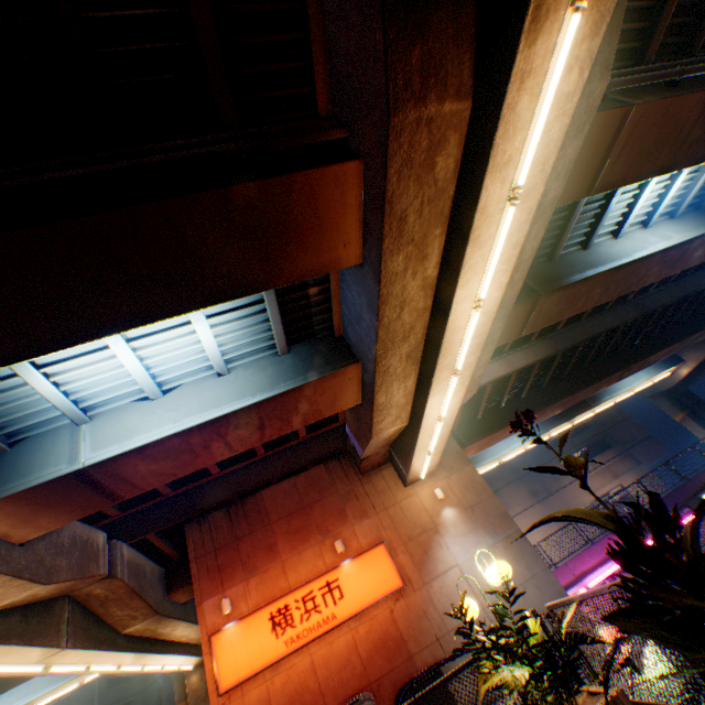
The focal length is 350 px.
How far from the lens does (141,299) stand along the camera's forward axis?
6.04 meters

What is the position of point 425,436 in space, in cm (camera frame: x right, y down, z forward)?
(256, 294, 1230)

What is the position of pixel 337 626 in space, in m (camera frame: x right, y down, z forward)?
(-0.52, 9.49, 12.22)

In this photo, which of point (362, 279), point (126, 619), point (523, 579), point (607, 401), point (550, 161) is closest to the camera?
point (550, 161)

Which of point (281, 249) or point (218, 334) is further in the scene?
point (218, 334)

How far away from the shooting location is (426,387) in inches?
395

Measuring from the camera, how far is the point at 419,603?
1262cm

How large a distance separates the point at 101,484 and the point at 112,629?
30.7 ft

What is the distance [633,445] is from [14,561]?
181 ft

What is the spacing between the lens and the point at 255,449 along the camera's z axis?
14.1 m

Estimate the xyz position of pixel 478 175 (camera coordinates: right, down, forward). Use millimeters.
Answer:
(2036, -2855, 5691)

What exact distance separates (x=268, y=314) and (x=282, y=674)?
38.1ft

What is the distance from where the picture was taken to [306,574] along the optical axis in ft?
43.5

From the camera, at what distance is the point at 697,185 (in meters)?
14.1

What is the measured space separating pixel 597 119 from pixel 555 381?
18895 millimetres

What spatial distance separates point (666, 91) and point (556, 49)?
6.78 metres

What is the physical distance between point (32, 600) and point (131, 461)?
6.31 meters

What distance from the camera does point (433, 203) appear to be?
20.7 ft

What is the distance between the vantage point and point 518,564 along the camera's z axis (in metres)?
13.4

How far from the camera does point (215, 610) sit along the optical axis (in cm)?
1255

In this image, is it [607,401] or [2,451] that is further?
[607,401]

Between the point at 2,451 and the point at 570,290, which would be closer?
the point at 2,451

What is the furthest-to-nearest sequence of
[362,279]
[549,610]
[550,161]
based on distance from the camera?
[362,279], [550,161], [549,610]
